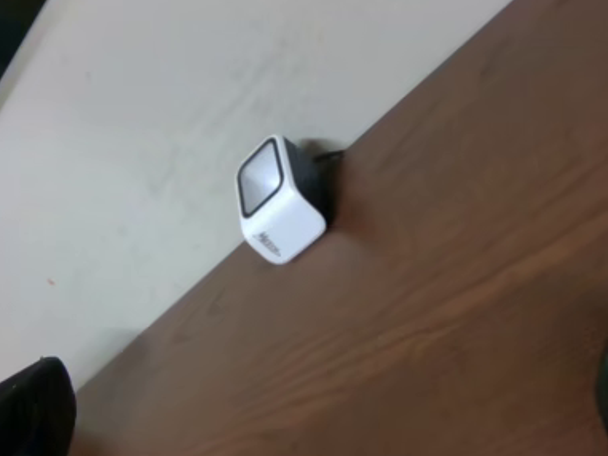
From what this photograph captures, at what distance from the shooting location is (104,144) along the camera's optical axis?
67.1 cm

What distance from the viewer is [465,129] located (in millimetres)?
443

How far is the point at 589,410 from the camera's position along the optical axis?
227 millimetres

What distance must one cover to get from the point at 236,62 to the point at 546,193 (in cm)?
39.3

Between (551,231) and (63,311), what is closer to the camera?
(551,231)

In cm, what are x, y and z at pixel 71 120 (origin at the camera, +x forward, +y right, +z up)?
(65.3, -29.2, 13.6)

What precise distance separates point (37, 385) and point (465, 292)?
0.28 m

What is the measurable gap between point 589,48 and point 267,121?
370mm

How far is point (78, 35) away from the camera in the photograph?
58.5 centimetres

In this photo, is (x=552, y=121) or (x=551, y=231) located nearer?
(x=551, y=231)

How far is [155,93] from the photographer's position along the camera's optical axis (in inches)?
24.51

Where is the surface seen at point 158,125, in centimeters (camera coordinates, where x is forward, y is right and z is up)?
(64.9, -18.1, 12.9)

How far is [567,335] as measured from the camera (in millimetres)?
257

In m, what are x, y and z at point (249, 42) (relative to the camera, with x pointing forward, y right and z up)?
(0.574, -0.060, 0.209)

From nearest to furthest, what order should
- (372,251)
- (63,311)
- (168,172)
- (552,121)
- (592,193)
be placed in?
1. (592,193)
2. (552,121)
3. (372,251)
4. (168,172)
5. (63,311)

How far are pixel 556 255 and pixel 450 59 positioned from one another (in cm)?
33.1

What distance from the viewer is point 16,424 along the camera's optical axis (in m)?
0.08

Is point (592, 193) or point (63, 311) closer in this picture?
point (592, 193)

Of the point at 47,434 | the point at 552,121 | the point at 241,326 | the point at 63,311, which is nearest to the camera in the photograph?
the point at 47,434

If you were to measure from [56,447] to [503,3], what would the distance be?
57.2 cm

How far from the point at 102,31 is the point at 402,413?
515 millimetres

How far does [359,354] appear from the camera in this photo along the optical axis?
1.243 feet

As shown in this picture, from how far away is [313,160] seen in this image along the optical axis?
2.175ft
